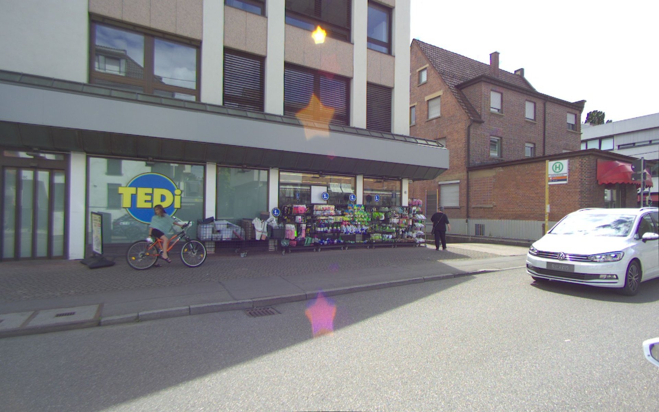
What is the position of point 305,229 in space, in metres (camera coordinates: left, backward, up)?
(0.87, -10.97, -0.64)

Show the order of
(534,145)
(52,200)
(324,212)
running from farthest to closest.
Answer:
(534,145) > (324,212) > (52,200)

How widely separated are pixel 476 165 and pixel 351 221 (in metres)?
12.6

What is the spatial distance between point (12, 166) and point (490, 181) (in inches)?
821

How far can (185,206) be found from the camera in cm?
951

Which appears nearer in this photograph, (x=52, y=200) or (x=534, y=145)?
(x=52, y=200)

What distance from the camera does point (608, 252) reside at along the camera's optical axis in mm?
6622

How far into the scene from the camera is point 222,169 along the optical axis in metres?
10.0

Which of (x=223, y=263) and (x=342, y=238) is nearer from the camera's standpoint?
(x=223, y=263)

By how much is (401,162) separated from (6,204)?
11.0 m

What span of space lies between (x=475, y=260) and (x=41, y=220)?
37.6 feet

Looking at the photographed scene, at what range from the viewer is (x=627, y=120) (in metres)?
41.1

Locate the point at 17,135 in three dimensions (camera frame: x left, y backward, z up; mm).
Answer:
(6660, -7149, 1476)

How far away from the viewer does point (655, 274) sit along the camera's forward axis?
8.09m

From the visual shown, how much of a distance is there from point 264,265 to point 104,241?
4.13m

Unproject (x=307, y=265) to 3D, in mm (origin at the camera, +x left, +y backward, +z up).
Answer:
(614, -8463, -1382)

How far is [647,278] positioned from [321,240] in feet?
26.8

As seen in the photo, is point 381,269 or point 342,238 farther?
point 342,238

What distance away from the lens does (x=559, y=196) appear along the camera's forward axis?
54.9 ft

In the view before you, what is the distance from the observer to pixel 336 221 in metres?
11.5

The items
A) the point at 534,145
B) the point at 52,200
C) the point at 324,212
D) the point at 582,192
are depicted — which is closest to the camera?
the point at 52,200

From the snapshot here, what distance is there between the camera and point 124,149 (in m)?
8.22

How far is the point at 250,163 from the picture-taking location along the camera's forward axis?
10327 millimetres
